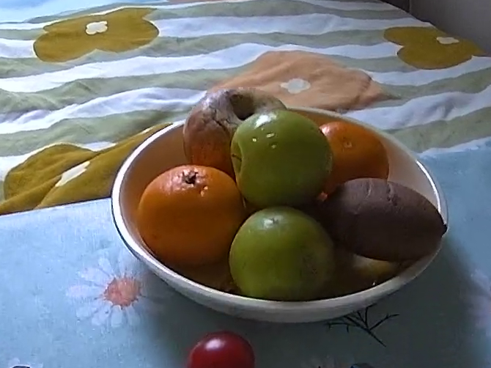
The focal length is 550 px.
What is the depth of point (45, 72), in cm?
97.1
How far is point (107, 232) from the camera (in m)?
0.350
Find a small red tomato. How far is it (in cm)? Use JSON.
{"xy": [222, 358], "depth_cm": 24.6}
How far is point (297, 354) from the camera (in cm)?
27.2
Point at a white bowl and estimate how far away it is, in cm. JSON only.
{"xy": [161, 152], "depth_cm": 36.3}
